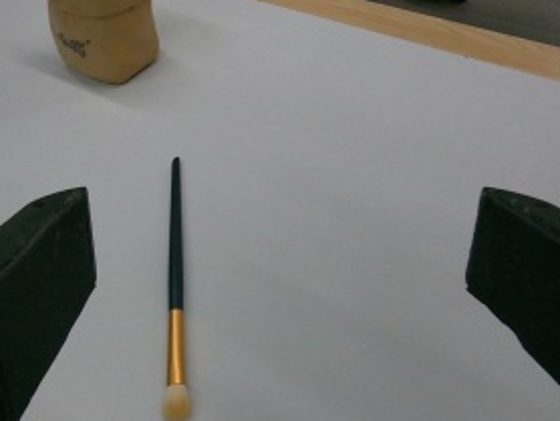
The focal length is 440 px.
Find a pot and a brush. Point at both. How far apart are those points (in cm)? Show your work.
Pot: at (99, 25), depth: about 30.6 cm
Brush: at (174, 264), depth: about 23.1 cm
Difference in the image plane: about 16.6 cm
Depth difference = 30.6 - 23.1 = 7.5 cm
Distance = sqrt(difference in the image plane^2 + depth difference^2) = sqrt(16.6^2 + 7.5^2) = 18.2 cm
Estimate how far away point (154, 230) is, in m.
0.252
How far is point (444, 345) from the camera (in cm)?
20.4
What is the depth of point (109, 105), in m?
0.329
